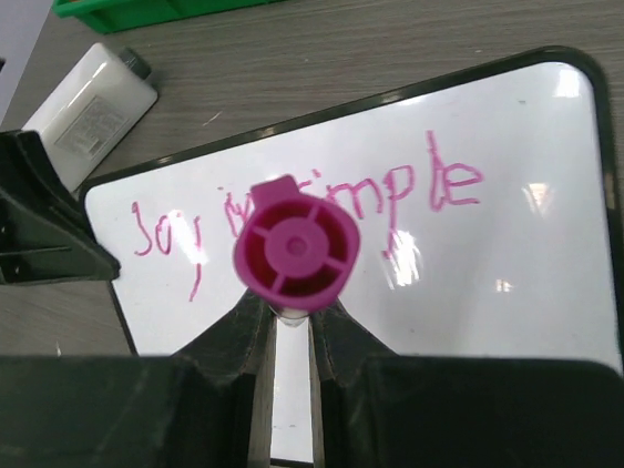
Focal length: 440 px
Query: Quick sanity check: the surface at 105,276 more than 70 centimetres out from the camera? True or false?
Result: false
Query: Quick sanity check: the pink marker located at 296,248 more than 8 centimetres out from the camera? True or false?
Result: false
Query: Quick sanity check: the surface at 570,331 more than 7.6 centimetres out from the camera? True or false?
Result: true
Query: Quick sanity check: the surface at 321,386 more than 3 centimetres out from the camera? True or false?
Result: true
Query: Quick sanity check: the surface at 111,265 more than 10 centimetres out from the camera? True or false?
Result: true
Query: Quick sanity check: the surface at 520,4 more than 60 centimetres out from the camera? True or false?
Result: false
